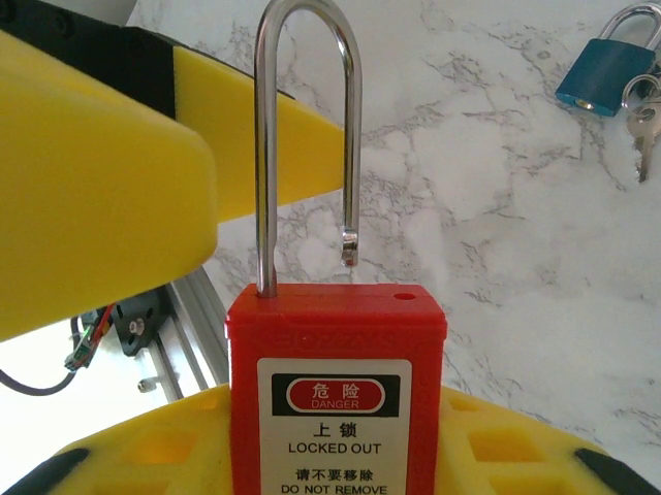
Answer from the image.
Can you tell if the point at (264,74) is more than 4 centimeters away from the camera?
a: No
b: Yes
b: Yes
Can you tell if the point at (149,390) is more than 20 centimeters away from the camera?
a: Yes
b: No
a: Yes
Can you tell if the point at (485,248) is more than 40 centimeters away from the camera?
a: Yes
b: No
b: No
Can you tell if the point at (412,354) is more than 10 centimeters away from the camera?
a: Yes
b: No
b: No
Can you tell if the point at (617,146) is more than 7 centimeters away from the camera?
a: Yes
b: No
a: Yes
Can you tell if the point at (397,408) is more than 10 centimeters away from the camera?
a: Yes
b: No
b: No
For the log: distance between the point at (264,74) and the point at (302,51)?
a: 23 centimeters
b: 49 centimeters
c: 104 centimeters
a: 23 centimeters
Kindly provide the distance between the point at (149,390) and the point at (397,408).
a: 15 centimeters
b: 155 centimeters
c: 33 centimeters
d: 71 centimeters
c: 33 centimeters
